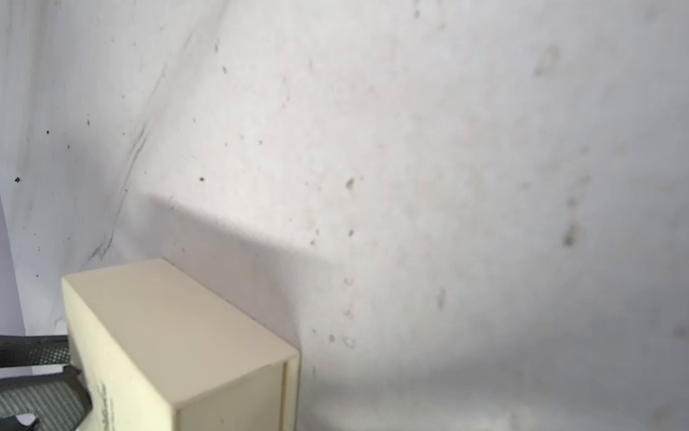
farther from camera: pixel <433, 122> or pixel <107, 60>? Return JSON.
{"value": "pixel <107, 60>"}
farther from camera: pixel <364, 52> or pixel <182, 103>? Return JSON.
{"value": "pixel <182, 103>"}
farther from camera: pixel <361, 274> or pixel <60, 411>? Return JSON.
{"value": "pixel <60, 411>"}
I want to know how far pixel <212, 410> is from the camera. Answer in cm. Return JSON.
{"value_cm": 8.3}
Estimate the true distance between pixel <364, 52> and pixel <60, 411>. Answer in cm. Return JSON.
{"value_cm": 13.2}
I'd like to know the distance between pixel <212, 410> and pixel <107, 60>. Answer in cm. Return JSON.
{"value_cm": 13.6}
